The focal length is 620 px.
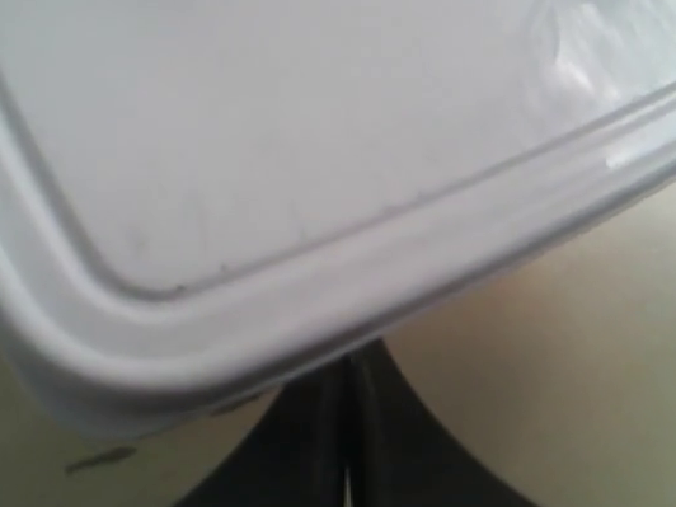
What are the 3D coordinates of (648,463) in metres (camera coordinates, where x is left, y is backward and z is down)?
(-0.084, -0.175, 0.056)

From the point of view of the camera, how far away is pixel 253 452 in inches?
3.07

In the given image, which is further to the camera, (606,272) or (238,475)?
(606,272)

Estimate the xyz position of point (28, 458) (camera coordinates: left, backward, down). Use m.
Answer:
(0.065, -0.135, 0.043)

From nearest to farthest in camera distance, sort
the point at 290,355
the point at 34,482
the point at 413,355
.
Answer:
the point at 290,355
the point at 34,482
the point at 413,355

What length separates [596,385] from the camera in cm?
17.7

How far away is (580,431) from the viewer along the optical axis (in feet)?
0.56

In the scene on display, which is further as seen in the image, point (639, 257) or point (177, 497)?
point (639, 257)

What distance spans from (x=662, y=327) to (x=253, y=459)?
0.15 m

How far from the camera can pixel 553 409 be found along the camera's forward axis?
17.1 cm

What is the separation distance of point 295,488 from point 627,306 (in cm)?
14.7

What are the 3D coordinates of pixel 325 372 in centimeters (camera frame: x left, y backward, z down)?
(0.2, -9.9, 1.8)

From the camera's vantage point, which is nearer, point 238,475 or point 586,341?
point 238,475

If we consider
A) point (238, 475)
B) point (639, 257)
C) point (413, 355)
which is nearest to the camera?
point (238, 475)

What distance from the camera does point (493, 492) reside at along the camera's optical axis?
0.228 feet

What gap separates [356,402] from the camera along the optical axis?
0.09m

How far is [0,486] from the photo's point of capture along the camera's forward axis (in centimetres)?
13.3

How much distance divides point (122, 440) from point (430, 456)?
8.4 centimetres

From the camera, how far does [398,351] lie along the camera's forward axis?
0.16 metres

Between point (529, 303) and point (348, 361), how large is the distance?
0.09m

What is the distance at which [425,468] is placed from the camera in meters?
0.07
